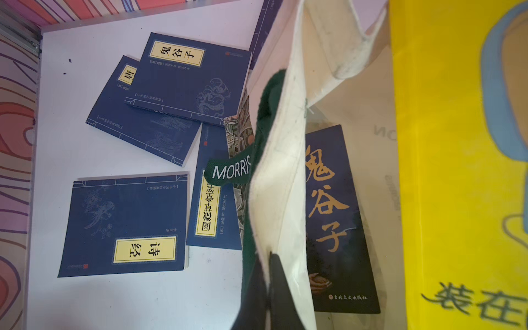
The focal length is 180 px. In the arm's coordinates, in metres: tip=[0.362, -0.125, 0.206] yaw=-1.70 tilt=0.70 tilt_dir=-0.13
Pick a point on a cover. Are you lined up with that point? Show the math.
Cover: pixel (127, 220)
Where the gripper would land if lowered straight down: (264, 228)
Offset right in the picture: about -0.215 m
Offset up in the picture: about 0.011 m
Picture right, in the arm's axes = (cos(yaw), sin(yaw)) = (cos(-1.70), sin(-1.70)) = (-0.129, -0.992)
Picture up, in the arm's axes = (-sin(yaw), cos(yaw)) = (0.992, -0.129)
Move = offset right * picture right + offset up * picture up = -0.215 * (-0.129, -0.992) + 0.011 * (0.992, -0.129) = (0.039, 0.212) m
Target = tip + move = (0.362, -0.125) + (0.039, 0.212) = (0.401, 0.087) m
Distance to move = sqrt(0.039^2 + 0.212^2) = 0.216 m
Lined up (within 0.02 m)? 0.216 >= 0.02, so no
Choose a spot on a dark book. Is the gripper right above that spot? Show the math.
Dark book: pixel (340, 269)
Where the gripper would land if lowered straight down: (264, 228)
Offset right in the picture: about 0.091 m
Offset up in the picture: about -0.042 m
Picture right, in the arm's axes = (cos(yaw), sin(yaw)) = (cos(-1.70), sin(-1.70)) = (-0.129, -0.992)
Picture up, in the arm's axes = (-sin(yaw), cos(yaw)) = (0.992, -0.129)
Move = offset right * picture right + offset up * picture up = 0.091 * (-0.129, -0.992) + (-0.042) * (0.992, -0.129) = (-0.053, -0.085) m
Target = tip + move = (0.362, -0.125) + (-0.053, -0.085) = (0.309, -0.210) m
Distance to move = sqrt((-0.053)^2 + (-0.085)^2) = 0.100 m
Lined up (within 0.02 m)? 0.100 >= 0.02, so no
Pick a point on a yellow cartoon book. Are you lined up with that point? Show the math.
Yellow cartoon book: pixel (461, 43)
Where the gripper would land if lowered straight down: (264, 228)
Offset right in the picture: about 0.079 m
Offset up in the picture: about 0.087 m
Picture right, in the arm's axes = (cos(yaw), sin(yaw)) = (cos(-1.70), sin(-1.70)) = (-0.129, -0.992)
Picture up, in the arm's axes = (-sin(yaw), cos(yaw)) = (0.992, -0.129)
Move = offset right * picture right + offset up * picture up = 0.079 * (-0.129, -0.992) + 0.087 * (0.992, -0.129) = (0.076, -0.090) m
Target = tip + move = (0.362, -0.125) + (0.076, -0.090) = (0.438, -0.215) m
Distance to move = sqrt(0.076^2 + (-0.090)^2) = 0.118 m
Lined up (within 0.02 m)? 0.118 >= 0.02, so no
